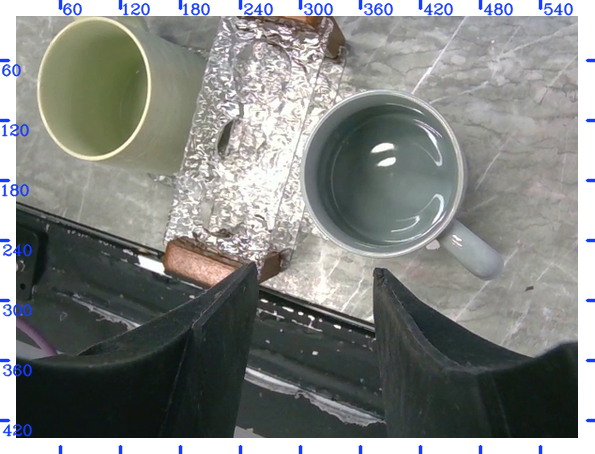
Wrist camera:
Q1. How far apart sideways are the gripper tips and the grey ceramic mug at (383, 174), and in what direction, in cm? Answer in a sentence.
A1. With respect to the gripper tips, the lateral displacement of the grey ceramic mug at (383, 174) is 4.5 cm right.

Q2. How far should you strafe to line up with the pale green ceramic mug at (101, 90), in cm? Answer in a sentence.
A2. Measured left/right from the fingertips, the pale green ceramic mug at (101, 90) sits 17.2 cm left.

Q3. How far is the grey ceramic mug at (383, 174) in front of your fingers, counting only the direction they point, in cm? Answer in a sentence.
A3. The along-axis distance from the fingertips to the grey ceramic mug at (383, 174) works out to 13.7 cm.

